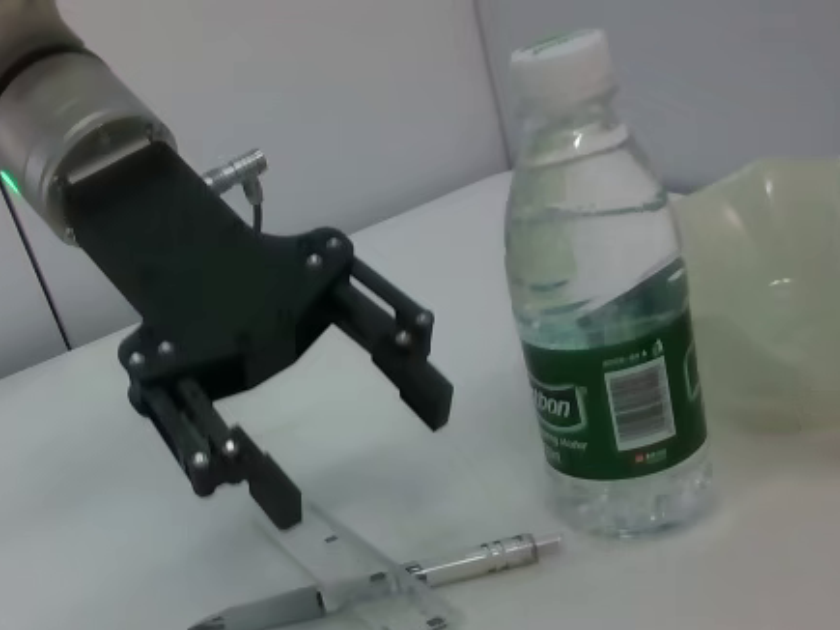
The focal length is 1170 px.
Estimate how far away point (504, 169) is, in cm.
93.9
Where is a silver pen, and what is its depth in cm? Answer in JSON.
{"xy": [516, 551], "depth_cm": 44.2}
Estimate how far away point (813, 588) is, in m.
0.39
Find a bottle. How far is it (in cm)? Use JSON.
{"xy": [593, 246], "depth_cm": 39.1}
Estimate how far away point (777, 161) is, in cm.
58.3
